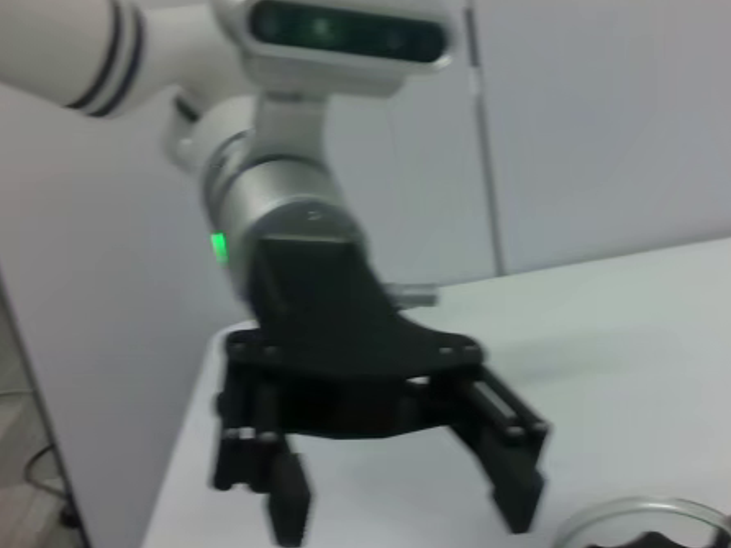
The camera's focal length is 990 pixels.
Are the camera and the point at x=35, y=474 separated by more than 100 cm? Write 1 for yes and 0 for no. 1
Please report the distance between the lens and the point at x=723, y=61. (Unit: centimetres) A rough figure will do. 73 cm.
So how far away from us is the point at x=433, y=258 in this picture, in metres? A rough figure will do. 0.78 m.
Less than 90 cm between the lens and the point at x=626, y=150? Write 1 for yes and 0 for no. 1
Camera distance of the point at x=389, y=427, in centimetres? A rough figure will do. 35 cm.
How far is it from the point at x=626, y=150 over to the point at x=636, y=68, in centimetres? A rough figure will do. 6 cm.
